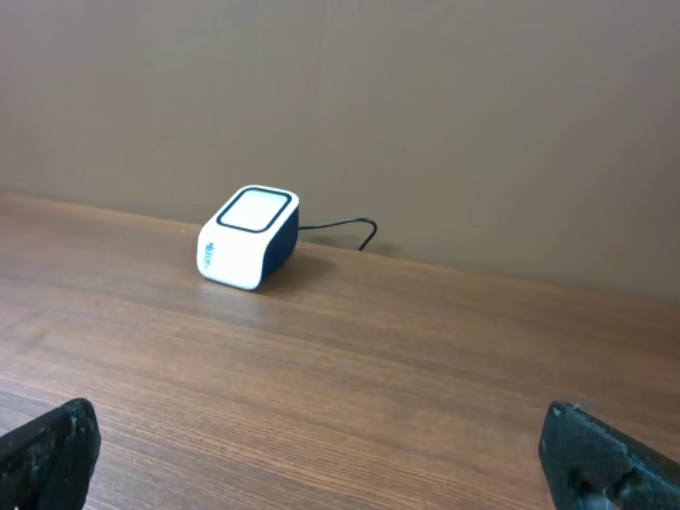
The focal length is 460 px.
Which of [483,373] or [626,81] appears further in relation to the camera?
[626,81]

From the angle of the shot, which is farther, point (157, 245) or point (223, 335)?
point (157, 245)

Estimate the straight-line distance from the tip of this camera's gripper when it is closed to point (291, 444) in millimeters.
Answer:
258

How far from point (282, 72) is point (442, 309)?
0.364 meters

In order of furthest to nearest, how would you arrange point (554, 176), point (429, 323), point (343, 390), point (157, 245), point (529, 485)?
point (157, 245) → point (554, 176) → point (429, 323) → point (343, 390) → point (529, 485)

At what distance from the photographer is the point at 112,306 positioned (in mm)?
473

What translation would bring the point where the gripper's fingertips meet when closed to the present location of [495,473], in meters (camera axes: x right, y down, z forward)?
(0.111, 0.117, 0.226)

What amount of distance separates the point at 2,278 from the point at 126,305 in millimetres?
170

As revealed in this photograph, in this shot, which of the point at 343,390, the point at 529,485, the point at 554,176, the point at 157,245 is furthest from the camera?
the point at 157,245

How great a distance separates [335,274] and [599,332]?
0.983 ft

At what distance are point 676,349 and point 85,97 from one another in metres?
0.828

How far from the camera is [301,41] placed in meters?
0.578

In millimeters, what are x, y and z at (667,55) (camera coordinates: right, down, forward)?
(344, -209, 494)

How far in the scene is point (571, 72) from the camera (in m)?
0.519

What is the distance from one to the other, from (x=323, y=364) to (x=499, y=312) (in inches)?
8.79

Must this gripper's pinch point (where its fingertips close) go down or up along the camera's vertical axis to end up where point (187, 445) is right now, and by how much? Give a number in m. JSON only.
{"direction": "down", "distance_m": 0.100}

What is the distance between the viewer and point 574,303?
551 millimetres

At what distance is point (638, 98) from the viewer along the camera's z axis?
20.24 inches

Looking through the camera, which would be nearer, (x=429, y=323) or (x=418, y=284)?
(x=429, y=323)

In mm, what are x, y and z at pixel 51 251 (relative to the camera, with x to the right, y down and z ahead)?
(-377, -5, 580)

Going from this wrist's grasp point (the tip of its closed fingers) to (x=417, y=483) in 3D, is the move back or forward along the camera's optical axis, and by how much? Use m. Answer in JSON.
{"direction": "forward", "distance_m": 0.213}

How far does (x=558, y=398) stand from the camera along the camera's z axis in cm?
39.7

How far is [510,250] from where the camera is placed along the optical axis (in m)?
0.614

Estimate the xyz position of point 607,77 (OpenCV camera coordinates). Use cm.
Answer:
(29.3, -19.5, 51.3)

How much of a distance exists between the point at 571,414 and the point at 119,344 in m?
0.416

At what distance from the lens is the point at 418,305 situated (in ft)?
1.712

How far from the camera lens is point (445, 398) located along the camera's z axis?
0.386m
